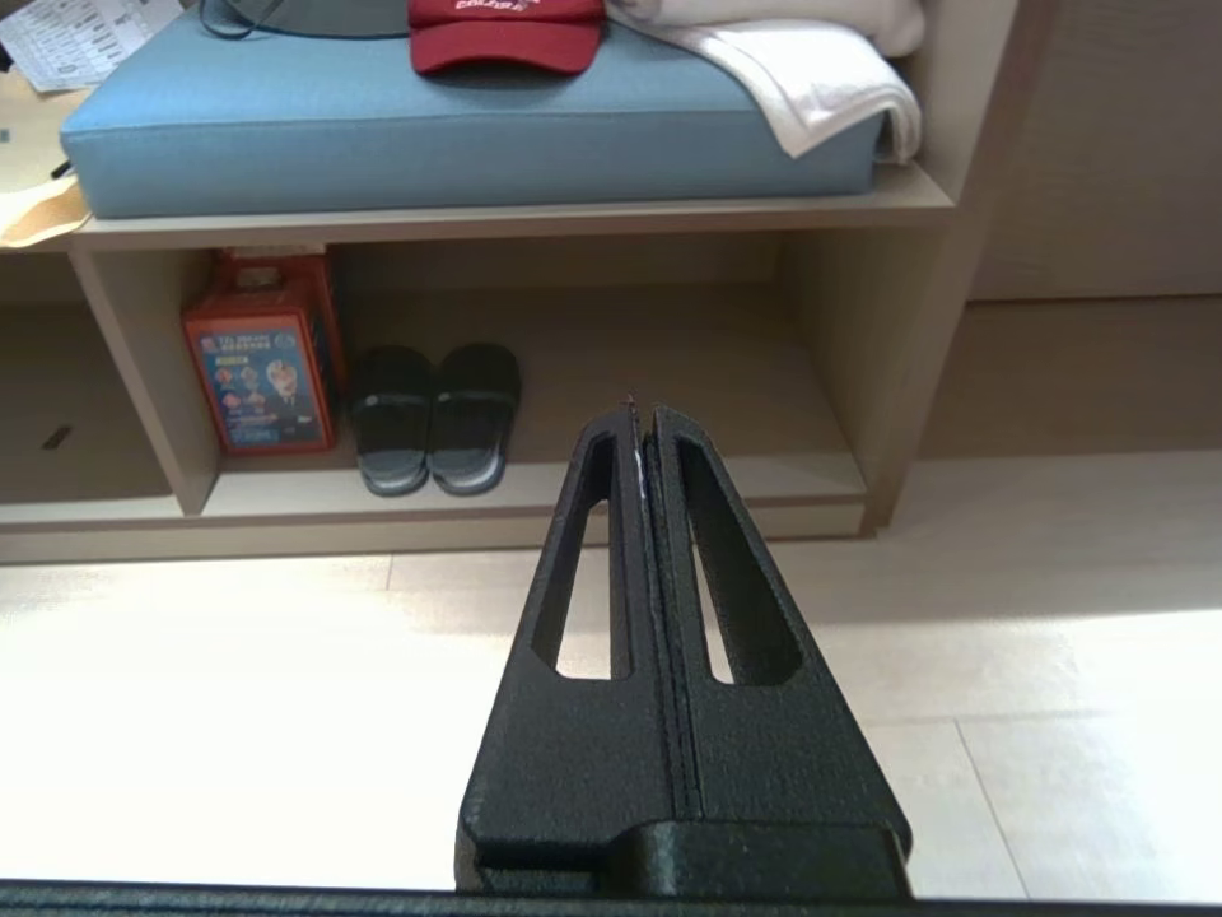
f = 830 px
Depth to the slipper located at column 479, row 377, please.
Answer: 43 in
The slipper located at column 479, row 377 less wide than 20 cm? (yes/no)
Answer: yes
